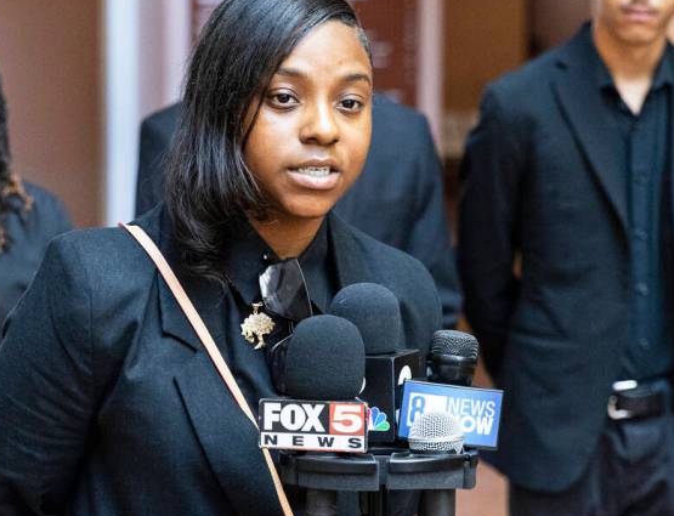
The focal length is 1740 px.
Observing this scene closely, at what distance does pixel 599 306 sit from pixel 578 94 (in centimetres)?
55

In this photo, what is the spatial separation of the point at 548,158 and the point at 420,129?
0.34 meters

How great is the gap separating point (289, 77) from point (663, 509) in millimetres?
2406

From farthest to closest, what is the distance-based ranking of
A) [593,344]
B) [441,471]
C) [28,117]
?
[28,117], [593,344], [441,471]

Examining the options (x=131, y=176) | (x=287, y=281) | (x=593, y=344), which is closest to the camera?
(x=287, y=281)

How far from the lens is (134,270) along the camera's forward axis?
2.49 m

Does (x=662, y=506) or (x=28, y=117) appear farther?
(x=28, y=117)

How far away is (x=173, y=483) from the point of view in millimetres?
2450

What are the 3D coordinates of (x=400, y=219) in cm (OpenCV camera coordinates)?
(16, -10, 438)

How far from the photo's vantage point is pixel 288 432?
2057 mm

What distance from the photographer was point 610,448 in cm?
441

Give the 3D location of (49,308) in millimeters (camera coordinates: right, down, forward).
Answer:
(-411, 73, 2478)

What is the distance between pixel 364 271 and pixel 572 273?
185cm

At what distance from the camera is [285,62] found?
2.40m

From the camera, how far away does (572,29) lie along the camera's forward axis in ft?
77.9

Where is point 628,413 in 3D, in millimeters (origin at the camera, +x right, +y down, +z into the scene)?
(733, 391, 4398)

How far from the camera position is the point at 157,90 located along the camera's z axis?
678 centimetres

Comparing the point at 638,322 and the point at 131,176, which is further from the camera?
the point at 131,176

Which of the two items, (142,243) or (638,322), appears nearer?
(142,243)

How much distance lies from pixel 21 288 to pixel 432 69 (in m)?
3.37

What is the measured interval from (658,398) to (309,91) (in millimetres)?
2248

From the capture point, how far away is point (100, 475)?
100.0 inches

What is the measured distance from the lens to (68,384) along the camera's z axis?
8.05 ft
